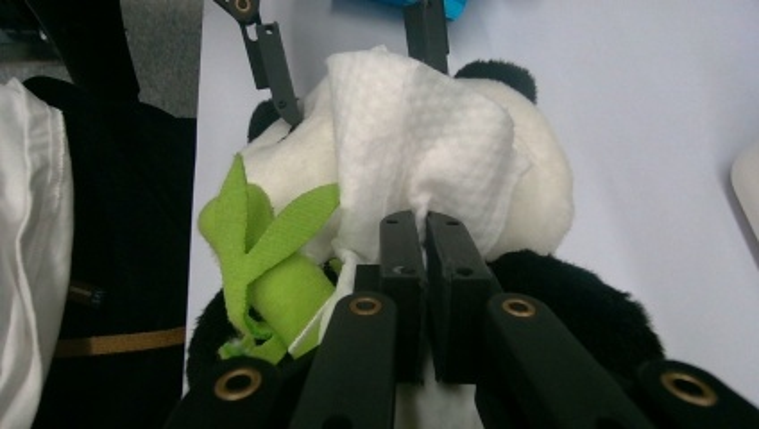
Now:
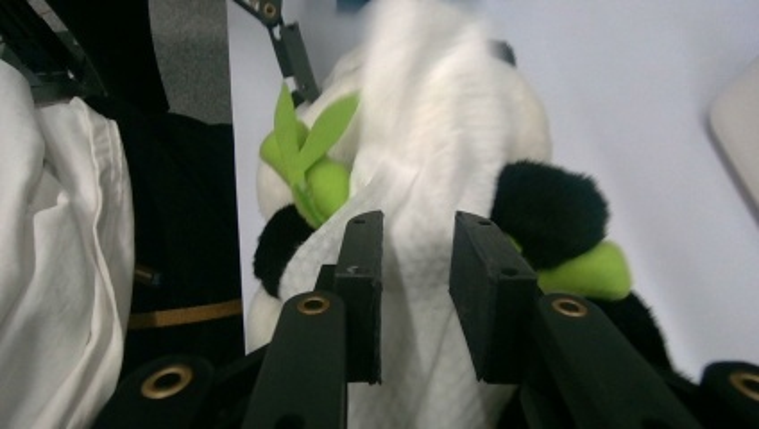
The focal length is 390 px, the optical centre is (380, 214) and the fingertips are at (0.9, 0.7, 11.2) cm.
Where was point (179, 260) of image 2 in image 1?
[125, 277]
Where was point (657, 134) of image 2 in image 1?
[675, 187]
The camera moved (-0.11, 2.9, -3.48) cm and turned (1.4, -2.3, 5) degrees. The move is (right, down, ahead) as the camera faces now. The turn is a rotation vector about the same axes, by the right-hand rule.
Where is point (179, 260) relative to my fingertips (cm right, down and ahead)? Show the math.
Same point in image 1: (125, 277)
Lens distortion: small
Without the rotation = (125, 277) rotated by (-1.4, 2.3, -5) degrees = (152, 306)
Disparity in y = 306 − 260 = 46 px
Pixels from centre = 306 − 214 = 92 px
Depth = (focal length × move down − pixels from centre × move ahead) ÷ disparity = (390 × 2.9 − 92 × (-3.48)) ÷ 46 = (1131 − (-320.16)) ÷ 46 = 1451.16 ÷ 46 = 31.5 cm
Right of the camera = (x − centre x) × depth ÷ focal length = (179 − 380) × 31.5 ÷ 390 = -16.2 cm
Down from the camera = (y − centre y) × depth ÷ focal length = (260 − 214) × 31.5 ÷ 390 = 3.7 cm
Offset = (right, down, depth) − fingertips = (-16.2, 3.7, 31.5) − (0.9, 0.7, 11.2) = (-17.1, 3.0, 20.3) cm
Between the fingers? no
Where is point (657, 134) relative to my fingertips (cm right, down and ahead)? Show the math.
Same point in image 1: (675, 187)
Lens distortion: small
Without the rotation = (675, 187) rotated by (-1.4, 2.3, -5) degrees = (696, 169)
Disparity in x = 696 − 657 = 39 px
Pixels from centre = 696 − 380 = 316 px
Depth = (focal length × move right − pixels from centre × move ahead) ÷ disparity = (390 × (-0.11) − 316 × (-3.48)) ÷ 39 = (-42.9 − (-1099.68)) ÷ 39 = 1056.78 ÷ 39 = 27.1 cm
Right of the camera ≈ 19.5 cm
Down from the camera ≈ -5.6 cm
Offset = (right, down, depth) − fingertips = (19.5, -5.6, 27.1) − (0.9, 0.7, 11.2) = (18.6, -6.3, 15.9) cm
Between the fingers? no
